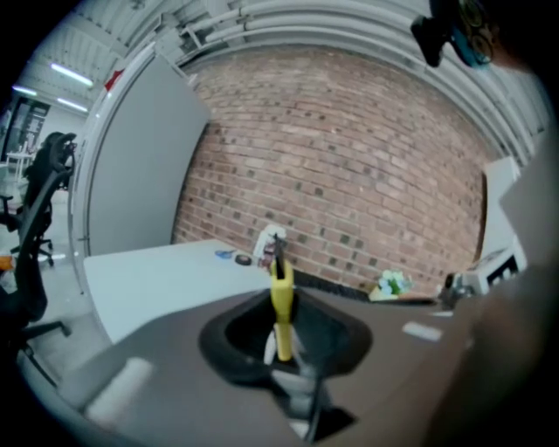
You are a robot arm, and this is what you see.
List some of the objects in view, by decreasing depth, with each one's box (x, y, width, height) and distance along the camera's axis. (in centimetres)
blue scissors: [215, 250, 22, 9], 53.6 cm
black tape roll: [235, 254, 17, 12], 51.2 cm
potted flower plant: [369, 270, 44, 30], 38.1 cm

